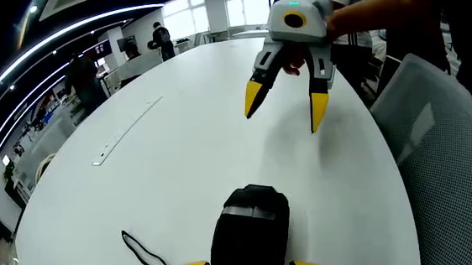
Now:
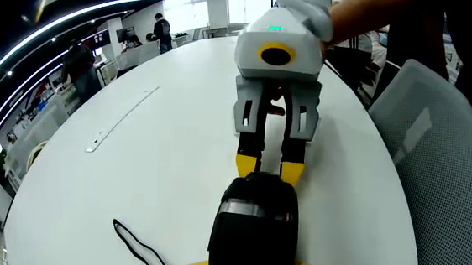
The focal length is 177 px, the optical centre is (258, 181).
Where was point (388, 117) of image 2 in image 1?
[391, 116]
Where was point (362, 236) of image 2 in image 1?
[367, 237]
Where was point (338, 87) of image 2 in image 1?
[339, 87]
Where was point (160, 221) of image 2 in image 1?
[169, 228]
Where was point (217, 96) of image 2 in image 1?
[220, 102]
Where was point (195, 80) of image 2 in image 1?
[198, 88]
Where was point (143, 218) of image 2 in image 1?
[152, 226]
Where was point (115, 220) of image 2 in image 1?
[123, 232]
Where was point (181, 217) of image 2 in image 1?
[189, 224]
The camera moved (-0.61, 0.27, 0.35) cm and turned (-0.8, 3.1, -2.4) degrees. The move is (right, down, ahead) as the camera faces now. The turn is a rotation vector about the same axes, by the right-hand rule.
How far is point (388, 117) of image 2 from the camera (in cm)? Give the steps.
In image 1: (391, 116)
Lens distortion: too large to triangulate
Estimated depth ~ 29.2 cm
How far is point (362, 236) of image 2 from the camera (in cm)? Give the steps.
In image 1: (367, 237)
Lens distortion: too large to triangulate
Estimated depth ~ 16.2 cm
